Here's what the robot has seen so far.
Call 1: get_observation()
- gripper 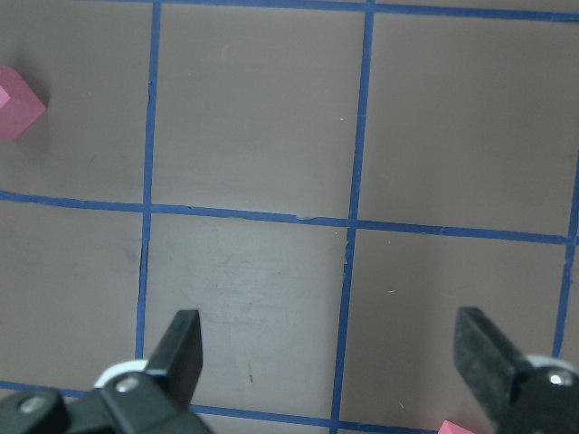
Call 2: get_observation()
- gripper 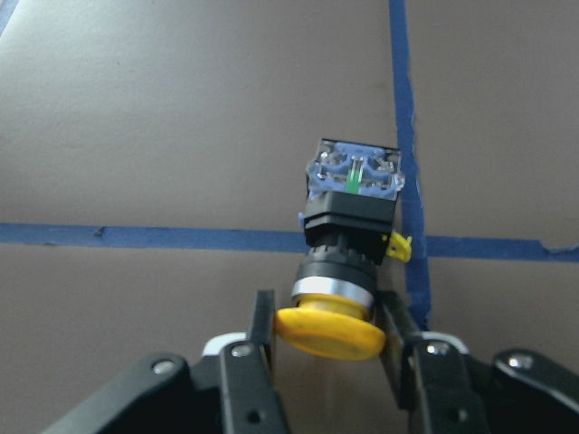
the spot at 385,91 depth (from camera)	221mm.
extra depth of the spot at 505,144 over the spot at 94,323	35mm.
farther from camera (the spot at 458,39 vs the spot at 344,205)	The spot at 458,39.
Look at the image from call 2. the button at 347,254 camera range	145mm.
